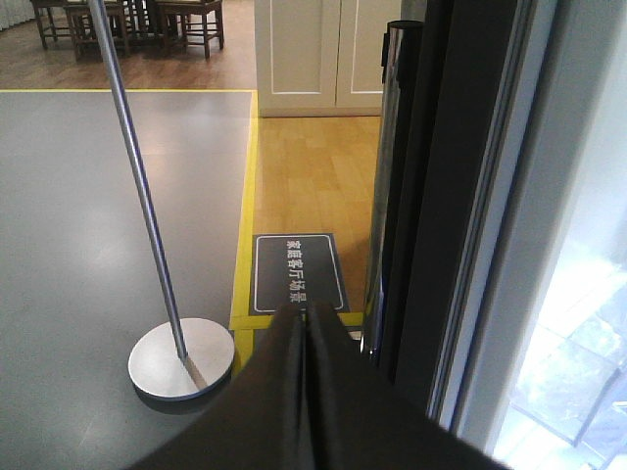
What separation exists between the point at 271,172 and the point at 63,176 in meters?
1.005

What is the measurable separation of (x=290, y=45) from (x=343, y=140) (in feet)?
2.232

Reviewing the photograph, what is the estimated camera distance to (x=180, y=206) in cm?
210.9

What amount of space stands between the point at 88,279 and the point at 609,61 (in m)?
1.702

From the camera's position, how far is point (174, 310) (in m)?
1.224

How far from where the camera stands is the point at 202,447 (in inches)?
2.47

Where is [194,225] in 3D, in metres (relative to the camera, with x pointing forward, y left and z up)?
(1.968, 0.441, -0.043)

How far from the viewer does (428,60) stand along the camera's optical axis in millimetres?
306

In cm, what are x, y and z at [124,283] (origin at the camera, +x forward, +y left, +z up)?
(164.9, 60.2, -23.0)

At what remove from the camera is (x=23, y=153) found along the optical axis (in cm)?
262.0

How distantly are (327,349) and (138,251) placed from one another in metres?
1.826

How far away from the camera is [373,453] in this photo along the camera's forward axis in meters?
0.061

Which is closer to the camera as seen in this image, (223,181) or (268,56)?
(223,181)

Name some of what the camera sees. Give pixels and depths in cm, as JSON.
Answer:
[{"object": "metal stanchion pole", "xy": [138, 176], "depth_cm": 101.4}, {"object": "dark floor sign", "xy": [296, 273], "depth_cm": 168.7}]

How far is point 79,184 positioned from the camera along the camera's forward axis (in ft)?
7.516

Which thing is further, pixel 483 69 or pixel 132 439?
pixel 132 439

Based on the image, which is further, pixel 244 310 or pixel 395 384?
pixel 244 310

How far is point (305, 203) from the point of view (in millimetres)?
2126
